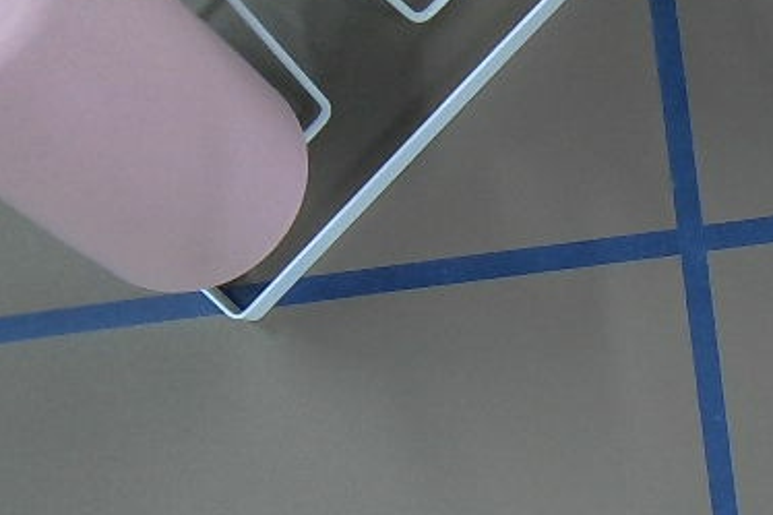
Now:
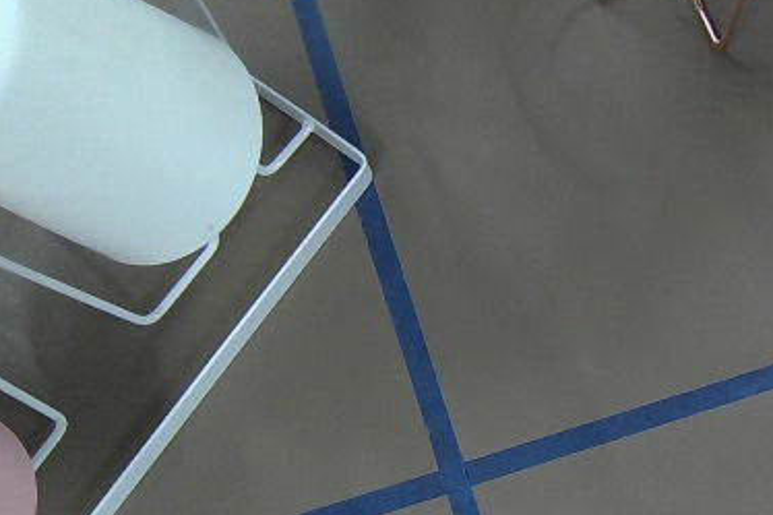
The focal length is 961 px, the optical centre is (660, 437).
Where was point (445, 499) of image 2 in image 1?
[678, 259]
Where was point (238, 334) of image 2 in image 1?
[503, 48]
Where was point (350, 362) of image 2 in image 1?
[608, 98]
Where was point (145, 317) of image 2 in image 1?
[417, 13]
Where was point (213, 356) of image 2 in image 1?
[476, 68]
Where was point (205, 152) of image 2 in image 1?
out of view
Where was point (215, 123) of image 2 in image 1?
out of view
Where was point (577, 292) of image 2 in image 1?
out of view
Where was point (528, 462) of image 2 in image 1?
[768, 236]
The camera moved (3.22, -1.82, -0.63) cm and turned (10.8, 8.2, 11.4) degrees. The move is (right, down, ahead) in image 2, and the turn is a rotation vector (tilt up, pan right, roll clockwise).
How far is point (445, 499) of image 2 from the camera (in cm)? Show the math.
Same point in image 1: (678, 259)
Lens distortion: small
Without the rotation = (678, 259) rotated by (-10.8, -8.2, -11.4) degrees = (524, 454)
Disparity in x = 524 − 445 = 79 px
Pixels from centre = 524 − 660 = -136 px
Depth = (focal length × move right − pixels from centre × move ahead) / disparity = (961 × 3.22 − (-136) × (-0.63)) / 79 = (3094.42 − 85.68) / 79 = 3008.74 / 79 = 38.1 cm
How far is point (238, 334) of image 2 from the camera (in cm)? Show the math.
Same point in image 1: (503, 48)
Lens distortion: small
Without the rotation = (503, 48) rotated by (-10.8, -8.2, -11.4) degrees = (314, 285)
Disparity in x = 314 − 238 = 76 px
Pixels from centre = 314 − 660 = -346 px
Depth = (focal length × move right − pixels from centre × move ahead) / disparity = (961 × 3.22 − (-346) × (-0.63)) / 76 = (3094.42 − 217.98) / 76 = 2876.44 / 76 = 37.8 cm
